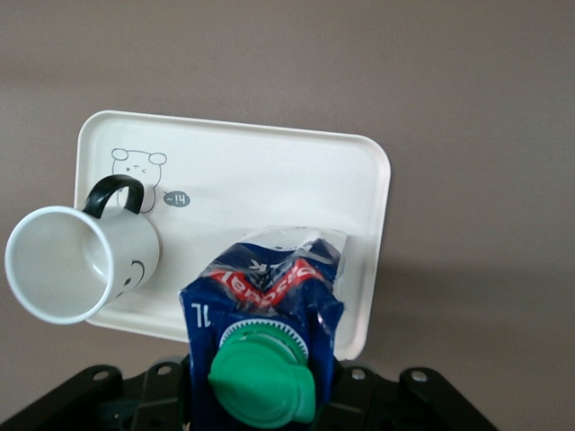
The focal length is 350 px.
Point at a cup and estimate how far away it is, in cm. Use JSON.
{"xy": [73, 259], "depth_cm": 33.3}
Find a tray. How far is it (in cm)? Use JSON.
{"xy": [220, 180], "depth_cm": 34.3}
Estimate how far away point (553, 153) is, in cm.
30.4
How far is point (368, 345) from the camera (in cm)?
33.8
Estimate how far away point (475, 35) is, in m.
0.30
